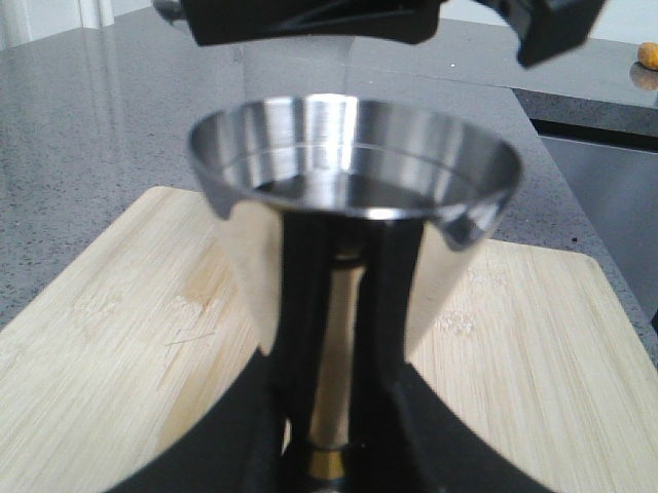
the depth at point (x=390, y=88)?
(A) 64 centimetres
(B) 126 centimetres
(A)
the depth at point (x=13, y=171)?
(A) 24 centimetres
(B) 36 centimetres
(B)
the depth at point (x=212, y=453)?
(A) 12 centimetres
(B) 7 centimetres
(B)
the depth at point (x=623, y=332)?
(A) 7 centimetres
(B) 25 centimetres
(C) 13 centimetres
(B)
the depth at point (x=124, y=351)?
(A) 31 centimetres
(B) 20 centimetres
(B)
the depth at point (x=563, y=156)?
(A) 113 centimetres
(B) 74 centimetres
(B)
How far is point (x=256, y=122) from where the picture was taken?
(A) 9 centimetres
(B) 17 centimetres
(A)
